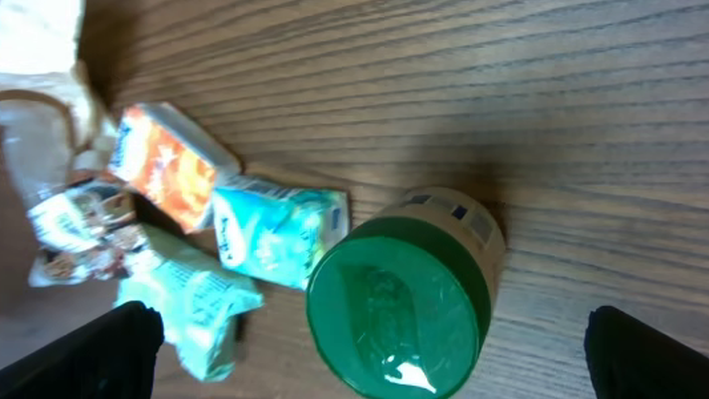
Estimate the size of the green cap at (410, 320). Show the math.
Physical size ≈ 6.2 cm
Endpoints: (336, 246), (467, 377)
Size in pixels = √((467 - 336)² + (377 - 246)²) = 185 px
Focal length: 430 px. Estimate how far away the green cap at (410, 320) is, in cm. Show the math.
Distance from the camera = focal length × physical size / size in pixels = 430 × 6.2 / 185 = 14.4 cm
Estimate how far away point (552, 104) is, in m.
0.196
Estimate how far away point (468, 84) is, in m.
0.208
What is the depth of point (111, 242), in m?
0.255
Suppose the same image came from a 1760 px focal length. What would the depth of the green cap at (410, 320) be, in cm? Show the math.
Distance from the camera = focal length × physical size / size in pixels = 1760 × 6.2 / 185 = 59.0 cm
